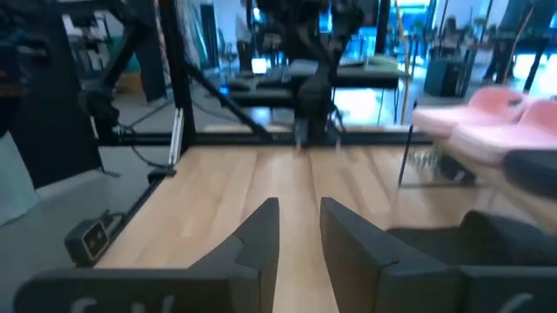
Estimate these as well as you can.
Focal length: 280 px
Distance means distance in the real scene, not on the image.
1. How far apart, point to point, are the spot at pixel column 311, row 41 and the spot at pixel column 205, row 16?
Around 4.09 m
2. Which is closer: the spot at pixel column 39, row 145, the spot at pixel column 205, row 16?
The spot at pixel column 39, row 145
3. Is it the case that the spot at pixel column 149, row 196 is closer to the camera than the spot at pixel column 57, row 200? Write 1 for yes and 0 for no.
1
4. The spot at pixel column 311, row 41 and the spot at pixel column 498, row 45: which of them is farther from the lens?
The spot at pixel column 498, row 45
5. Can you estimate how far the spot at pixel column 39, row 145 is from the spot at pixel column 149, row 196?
Around 2.12 m
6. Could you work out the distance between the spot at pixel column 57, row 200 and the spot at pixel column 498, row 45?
Around 5.15 m
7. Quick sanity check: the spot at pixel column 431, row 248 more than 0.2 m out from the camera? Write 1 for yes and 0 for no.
1
